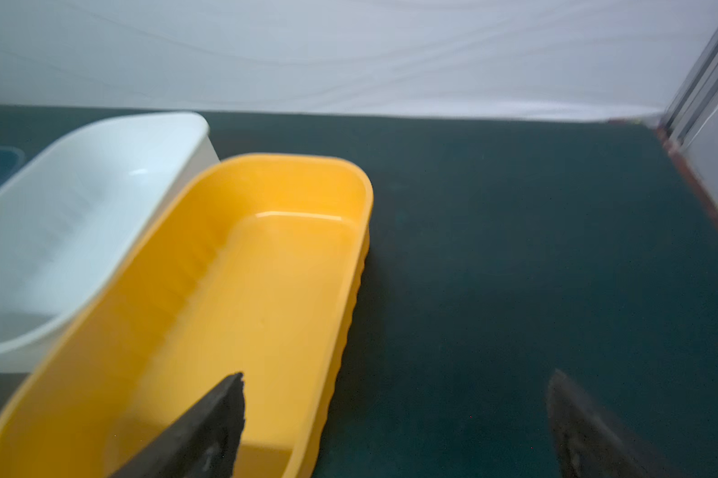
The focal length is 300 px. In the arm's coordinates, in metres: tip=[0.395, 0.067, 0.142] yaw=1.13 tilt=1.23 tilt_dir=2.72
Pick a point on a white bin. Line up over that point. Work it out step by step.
White bin: at (37, 250)
Going straight down, the gripper lands at: (402, 457)
Gap right in the picture ≈ -0.337 m
Gap up in the picture ≈ 0.152 m
Picture right, in the arm's axes = (cos(yaw), sin(yaw)) = (cos(1.13), sin(1.13)) = (0.427, 0.904)
Picture up, in the arm's axes = (-sin(yaw), cos(yaw)) = (-0.904, 0.427)
Move = gap right · picture right + gap up · picture up = -0.337 · (0.427, 0.904) + 0.152 · (-0.904, 0.427) = (-0.281, -0.240) m
New position = tip + move = (0.395, 0.067) + (-0.281, -0.240) = (0.114, -0.173) m
Distance to move = √((-0.281)² + (-0.240)²) = 0.370 m
Already lined up (within 0.02 m)? 0.370 ≥ 0.02, so no
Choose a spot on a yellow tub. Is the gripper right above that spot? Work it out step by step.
Yellow tub: at (230, 293)
Going straight down, the gripper lands at: (402, 457)
Gap right in the picture ≈ -0.145 m
Gap up in the picture ≈ 0.110 m
Picture right, in the arm's axes = (cos(yaw), sin(yaw)) = (cos(1.13), sin(1.13)) = (0.427, 0.904)
Picture up, in the arm's axes = (-sin(yaw), cos(yaw)) = (-0.904, 0.427)
Move = gap right · picture right + gap up · picture up = -0.145 · (0.427, 0.904) + 0.110 · (-0.904, 0.427) = (-0.161, -0.084) m
New position = tip + move = (0.395, 0.067) + (-0.161, -0.084) = (0.234, -0.017) m
Distance to move = √((-0.161)² + (-0.084)²) = 0.182 m
Lined up (within 0.02 m)? 0.182 ≥ 0.02, so no
